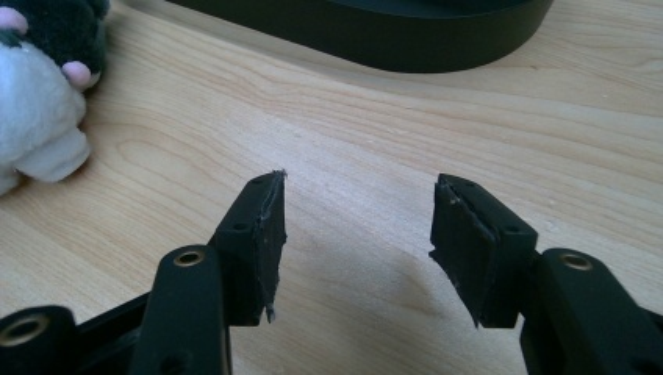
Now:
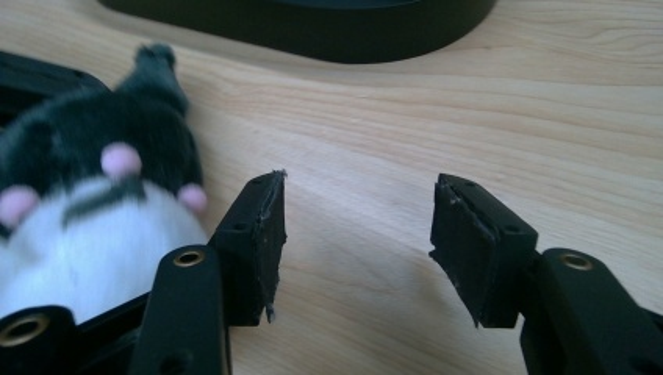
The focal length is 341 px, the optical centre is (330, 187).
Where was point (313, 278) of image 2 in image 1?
[363, 297]
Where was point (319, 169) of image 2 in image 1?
[366, 181]
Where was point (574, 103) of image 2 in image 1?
[623, 133]
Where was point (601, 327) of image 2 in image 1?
on the gripper
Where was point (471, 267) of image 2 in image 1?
on the gripper
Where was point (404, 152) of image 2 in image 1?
[453, 169]
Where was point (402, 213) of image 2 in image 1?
hidden
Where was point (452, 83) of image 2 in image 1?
[500, 101]
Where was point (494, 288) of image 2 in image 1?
on the gripper
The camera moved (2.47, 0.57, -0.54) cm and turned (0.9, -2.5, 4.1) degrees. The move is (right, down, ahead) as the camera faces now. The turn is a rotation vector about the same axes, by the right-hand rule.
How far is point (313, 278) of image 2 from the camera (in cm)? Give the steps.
In image 1: (363, 297)
Lens distortion: small
Without the rotation = (363, 297) rotated by (-0.9, 2.5, -4.1) degrees = (386, 300)
Parallax in x = 386 - 313 = 73 px
Pixels from centre = 386 - 330 = 56 px
Depth = (focal length · move right - pixels from centre · move ahead) / parallax = (341 · 2.47 - 56 · (-0.54)) / 73 = (842.27 - (-30.24)) / 73 = 872.51 / 73 = 12.0 cm
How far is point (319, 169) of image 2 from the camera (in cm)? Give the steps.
In image 1: (366, 181)
Lens distortion: small
Without the rotation = (366, 181) rotated by (-0.9, 2.5, -4.1) degrees = (381, 183)
Parallax in x = 381 - 319 = 62 px
Pixels from centre = 381 - 330 = 51 px
Depth = (focal length · move right - pixels from centre · move ahead) / parallax = (341 · 2.47 - 51 · (-0.54)) / 62 = (842.27 - (-27.54)) / 62 = 869.81 / 62 = 14.0 cm
